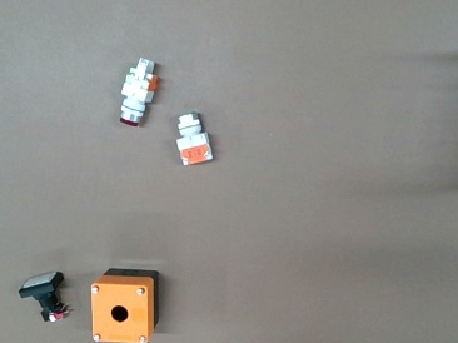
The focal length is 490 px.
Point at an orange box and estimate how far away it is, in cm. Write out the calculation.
Location: (123, 293)
Endpoints: (91, 306), (157, 306)
Apparent span = 157 - 91 = 66 px
Actual span ≈ 8.1 cm
Depth = focal length * actual span / apparent span = 490 * 8.1 / 66 = 60.1 cm
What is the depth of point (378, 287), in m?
0.649
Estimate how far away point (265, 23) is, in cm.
60.3
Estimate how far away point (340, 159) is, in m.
0.625
